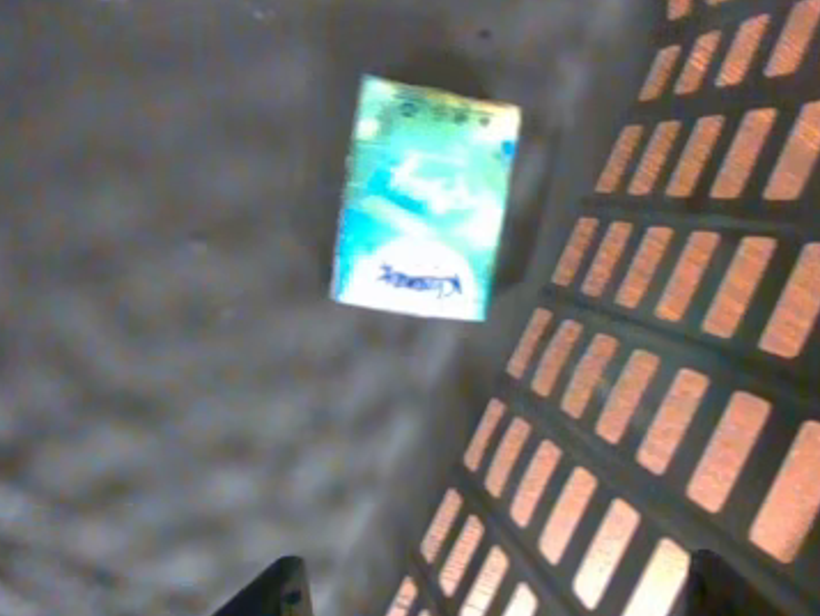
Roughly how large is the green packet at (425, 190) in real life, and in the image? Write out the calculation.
Real span ≈ 7.2 cm
Opposite edges: (404, 314), (443, 92)
Apparent span = √((443 − 404)² + (314 − 92)²) = 225 px
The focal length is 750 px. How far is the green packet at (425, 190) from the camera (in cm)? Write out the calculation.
Depth = focal length × real span / apparent span = 750 × 7.2 / 225 = 24.0 cm
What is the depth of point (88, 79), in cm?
23.7
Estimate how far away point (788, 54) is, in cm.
19.4
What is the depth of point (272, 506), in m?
0.27
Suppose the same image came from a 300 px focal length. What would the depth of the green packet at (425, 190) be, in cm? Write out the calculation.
Depth = focal length × real span / apparent span = 300 × 7.2 / 225 = 9.6 cm
